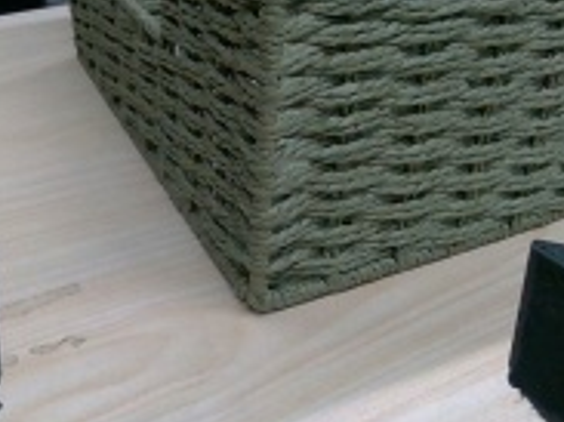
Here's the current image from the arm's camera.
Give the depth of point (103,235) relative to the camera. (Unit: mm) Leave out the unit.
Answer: 279
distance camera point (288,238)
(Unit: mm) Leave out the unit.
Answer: 232
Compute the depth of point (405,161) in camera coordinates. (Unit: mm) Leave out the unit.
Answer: 240
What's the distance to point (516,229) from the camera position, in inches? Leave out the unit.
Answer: 11.5
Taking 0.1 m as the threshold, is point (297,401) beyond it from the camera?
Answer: Yes.
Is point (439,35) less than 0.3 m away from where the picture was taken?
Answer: Yes.
